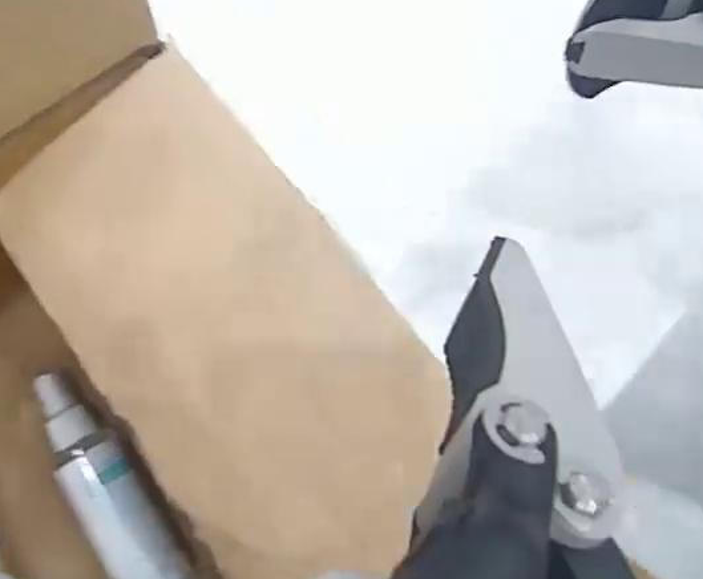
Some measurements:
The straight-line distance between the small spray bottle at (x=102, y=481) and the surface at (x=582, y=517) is 0.275 m.
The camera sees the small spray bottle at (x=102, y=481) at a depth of 0.311 m.
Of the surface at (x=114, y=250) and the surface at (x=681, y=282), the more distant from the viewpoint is the surface at (x=681, y=282).
